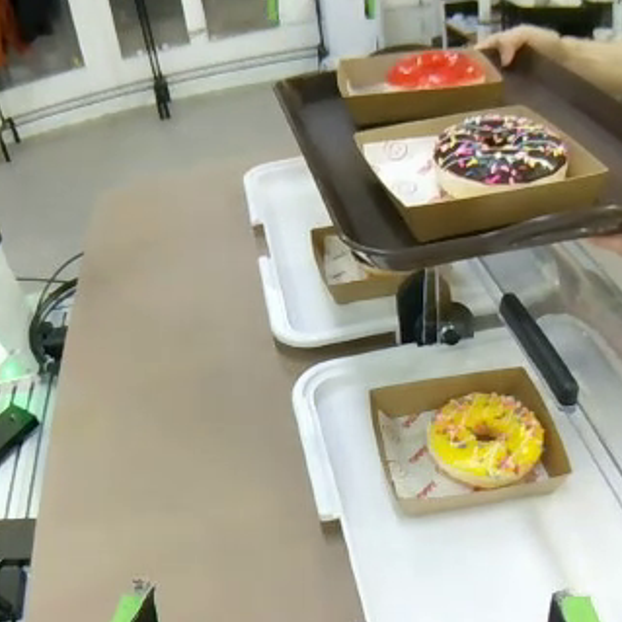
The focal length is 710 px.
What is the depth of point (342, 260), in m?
0.820
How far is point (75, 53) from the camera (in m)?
3.741
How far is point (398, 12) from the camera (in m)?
3.898
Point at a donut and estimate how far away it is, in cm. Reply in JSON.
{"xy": [484, 441], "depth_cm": 56.6}
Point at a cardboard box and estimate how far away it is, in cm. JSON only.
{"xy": [416, 398], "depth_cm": 62.2}
